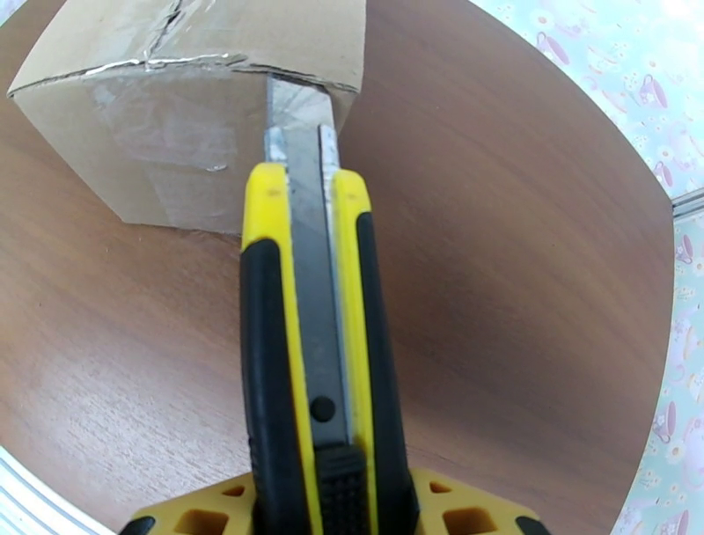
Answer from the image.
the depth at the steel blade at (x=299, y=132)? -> The distance from the camera to the steel blade at (x=299, y=132) is 8.3 cm.
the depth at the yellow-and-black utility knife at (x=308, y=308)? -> The distance from the camera to the yellow-and-black utility knife at (x=308, y=308) is 7.4 cm.
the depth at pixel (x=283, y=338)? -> The distance from the camera to pixel (x=283, y=338) is 6.5 cm.
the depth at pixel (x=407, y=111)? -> The distance from the camera to pixel (x=407, y=111) is 29.2 cm.
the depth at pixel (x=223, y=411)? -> The distance from the camera to pixel (x=223, y=411) is 22.5 cm.
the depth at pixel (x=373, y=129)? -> The distance from the camera to pixel (x=373, y=129) is 28.1 cm.
